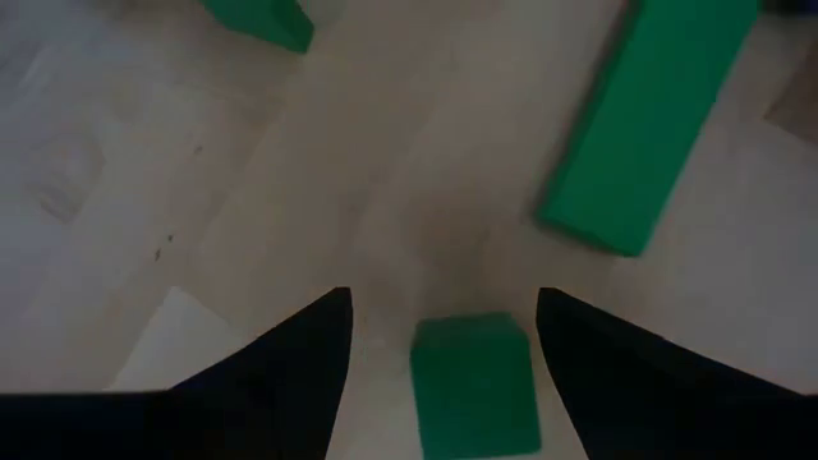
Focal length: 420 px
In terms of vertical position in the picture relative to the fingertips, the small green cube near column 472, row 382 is further down.
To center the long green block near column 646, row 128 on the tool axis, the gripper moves 0.05 metres right and 0.04 metres up.
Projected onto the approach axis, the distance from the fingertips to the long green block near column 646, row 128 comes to 0.02 metres.
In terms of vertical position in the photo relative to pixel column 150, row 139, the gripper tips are further down.
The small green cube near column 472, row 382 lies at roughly 0.10 metres from the camera.
